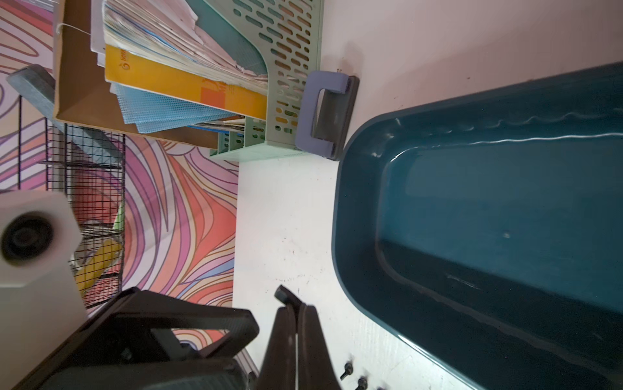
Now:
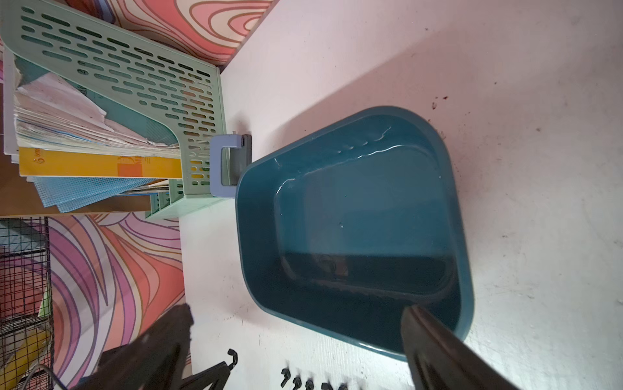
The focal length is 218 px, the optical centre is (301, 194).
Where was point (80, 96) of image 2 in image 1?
out of view
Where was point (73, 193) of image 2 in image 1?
[152, 114]
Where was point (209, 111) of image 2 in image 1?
[305, 40]
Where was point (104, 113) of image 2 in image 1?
[195, 18]
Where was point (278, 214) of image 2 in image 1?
[382, 190]
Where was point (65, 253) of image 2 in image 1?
[136, 173]
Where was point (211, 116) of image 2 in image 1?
[306, 47]
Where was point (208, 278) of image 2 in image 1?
[264, 232]
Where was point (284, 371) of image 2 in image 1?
[347, 365]
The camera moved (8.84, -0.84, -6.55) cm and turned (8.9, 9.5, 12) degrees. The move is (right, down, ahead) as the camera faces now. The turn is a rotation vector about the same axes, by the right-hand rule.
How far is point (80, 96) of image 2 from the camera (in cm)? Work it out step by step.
Match in image 1: out of view, so can't triangulate
Depth by eye ≈ 30.1 cm
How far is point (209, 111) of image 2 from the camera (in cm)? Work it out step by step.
Match in image 1: (305, 40)
Lens distortion: small, but non-square pixels can throw off triangulation
Depth by eye ≈ 43.0 cm
